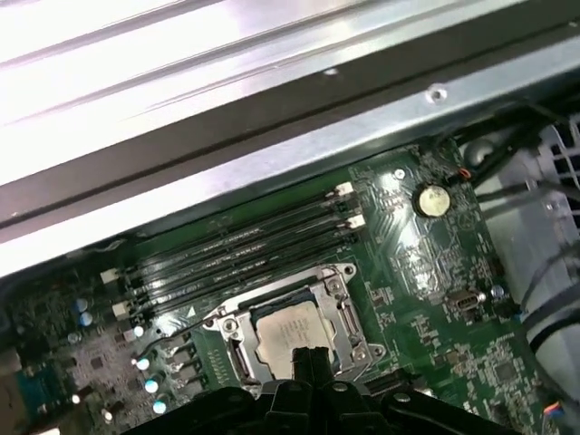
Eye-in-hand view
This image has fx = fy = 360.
Q1. which one is more distant the point at (x=536, y=386) or the case wall @ (x=380, y=118)
A1. the point at (x=536, y=386)

Q2. How far back from the lens is the point at (x=501, y=74)?
A2. 0.08 m

Q3. How far back from the lens is the point at (x=368, y=190)?
A3. 0.23 m

Q4. How far into the scene is the point at (x=473, y=87), counting from the camera?
A4. 0.08 m

Q5. camera to the point at (x=299, y=228) distance pls
A5. 0.23 m

Q6. Estimate the camera's range to the point at (x=107, y=249).
A6. 0.21 m

Q7. Estimate the distance between the camera and the point at (x=196, y=279).
A7. 0.23 m

